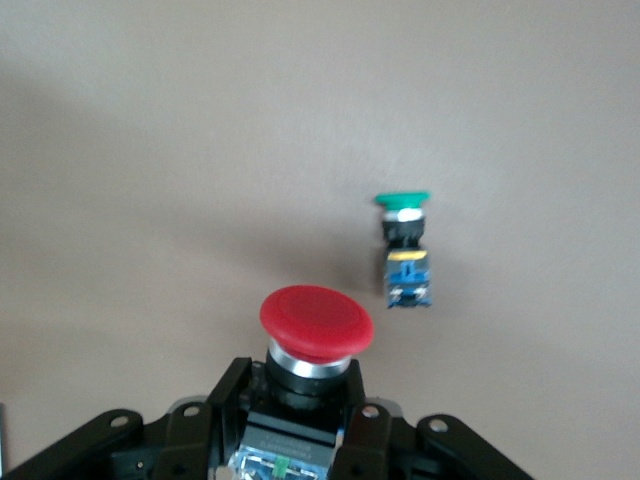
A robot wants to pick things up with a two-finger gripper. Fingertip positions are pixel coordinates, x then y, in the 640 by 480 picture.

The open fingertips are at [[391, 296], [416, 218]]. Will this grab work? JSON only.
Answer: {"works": false, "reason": "too_narrow"}

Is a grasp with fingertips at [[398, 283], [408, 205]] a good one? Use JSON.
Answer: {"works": false, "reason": "too_narrow"}

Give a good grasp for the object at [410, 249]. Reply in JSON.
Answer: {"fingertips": [[369, 248], [438, 246]]}

